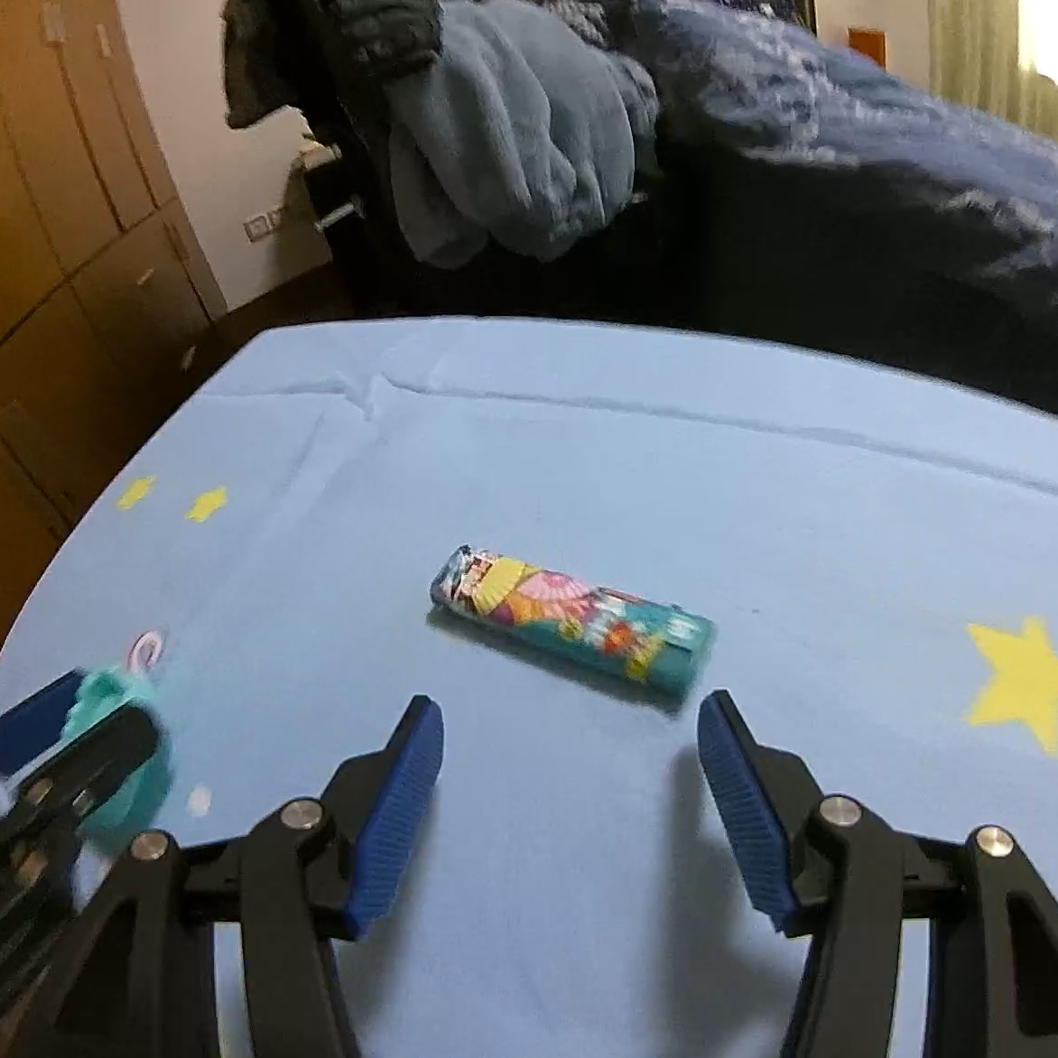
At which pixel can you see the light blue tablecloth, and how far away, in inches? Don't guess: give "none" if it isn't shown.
column 751, row 470, 7.3 inches
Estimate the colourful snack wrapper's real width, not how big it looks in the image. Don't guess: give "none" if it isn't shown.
about 0.8 inches
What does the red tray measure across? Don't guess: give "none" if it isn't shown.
none
